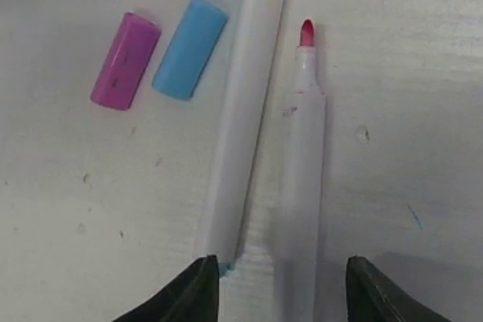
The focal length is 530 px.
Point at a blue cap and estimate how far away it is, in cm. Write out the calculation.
Pixel: (199, 30)
Opposite edges: (168, 95), (211, 3)
Apparent span = √((211 − 168)² + (95 − 3)²) = 102 px
Physical span ≈ 3.0 cm
Distance from the camera = focal length × physical span ÷ apparent span = 530 × 3.0 ÷ 102 = 15.6 cm
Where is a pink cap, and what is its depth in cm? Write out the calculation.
Pixel: (135, 39)
Opposite edges: (107, 108), (144, 19)
Apparent span = √((144 − 107)² + (108 − 19)²) = 96 px
Physical span ≈ 3.1 cm
Distance from the camera = focal length × physical span ÷ apparent span = 530 × 3.1 ÷ 96 = 17.1 cm
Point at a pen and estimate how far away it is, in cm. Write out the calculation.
Pixel: (295, 237)
Opposite edges: (278, 207), (318, 209)
Apparent span = √((318 − 278)² + (209 − 207)²) = 40 px
Physical span ≈ 1.2 cm
Distance from the camera = focal length × physical span ÷ apparent span = 530 × 1.2 ÷ 40 = 15.9 cm
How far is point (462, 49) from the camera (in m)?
0.141
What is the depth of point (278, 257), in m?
0.163
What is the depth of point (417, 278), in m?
0.153
